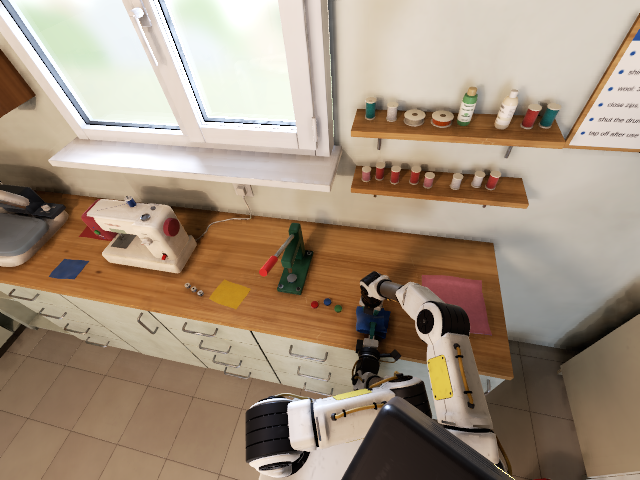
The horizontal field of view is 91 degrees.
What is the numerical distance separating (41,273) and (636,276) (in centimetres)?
252.0

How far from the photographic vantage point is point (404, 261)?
1292mm

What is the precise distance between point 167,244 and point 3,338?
1752 millimetres

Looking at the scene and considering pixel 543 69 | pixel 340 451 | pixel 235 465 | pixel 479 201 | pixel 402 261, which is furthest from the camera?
pixel 235 465

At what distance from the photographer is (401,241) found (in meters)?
1.360

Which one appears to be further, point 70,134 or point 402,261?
point 70,134

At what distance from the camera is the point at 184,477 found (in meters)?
1.591

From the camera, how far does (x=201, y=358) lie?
170.2 centimetres

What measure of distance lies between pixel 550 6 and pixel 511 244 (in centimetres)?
84.8

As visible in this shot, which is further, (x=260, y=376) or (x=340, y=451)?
(x=260, y=376)

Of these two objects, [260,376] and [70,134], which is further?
[260,376]

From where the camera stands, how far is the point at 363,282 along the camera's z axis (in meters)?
0.954

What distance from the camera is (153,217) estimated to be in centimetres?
117.6

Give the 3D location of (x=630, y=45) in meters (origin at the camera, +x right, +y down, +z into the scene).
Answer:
(0.717, -0.449, 0.731)

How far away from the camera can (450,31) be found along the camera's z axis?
798 mm

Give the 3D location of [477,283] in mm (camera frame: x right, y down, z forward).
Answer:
(595, 164, 1196)

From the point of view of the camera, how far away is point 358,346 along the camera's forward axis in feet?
3.352

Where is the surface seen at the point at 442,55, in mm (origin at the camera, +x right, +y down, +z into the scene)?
(326, -491, 842)

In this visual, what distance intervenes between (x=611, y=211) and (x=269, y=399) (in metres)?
1.266

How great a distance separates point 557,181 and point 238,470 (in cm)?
188.6

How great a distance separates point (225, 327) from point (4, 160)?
5.001 feet

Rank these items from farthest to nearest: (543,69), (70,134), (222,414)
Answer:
(222,414) > (70,134) > (543,69)

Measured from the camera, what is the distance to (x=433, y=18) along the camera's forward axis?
0.785 m
